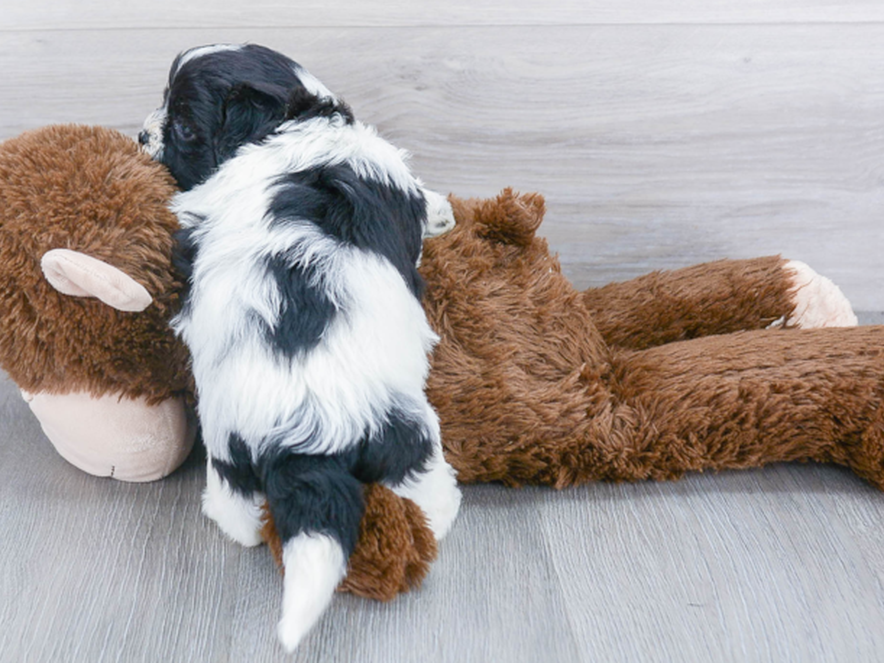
1. From the camera's point of view, which is nearer: the brown stuffed bear or point <303, 458>?
Point <303, 458>.
2. Is it more than 40 cm from the camera to the black and white puppy at <300, 310>? Write 1 for yes and 0 for no.
1
3. How far from the camera would you say point <184, 186> is?
Approx. 61.0 cm.
